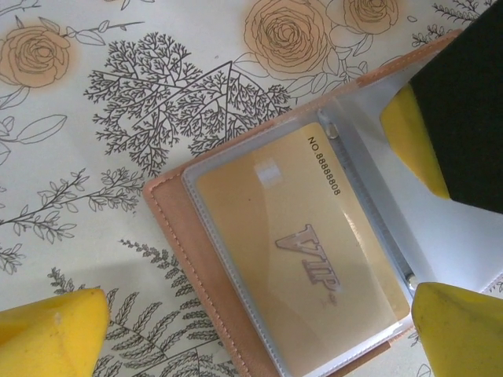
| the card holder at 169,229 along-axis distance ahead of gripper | 3.4 cm |
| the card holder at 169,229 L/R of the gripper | left |
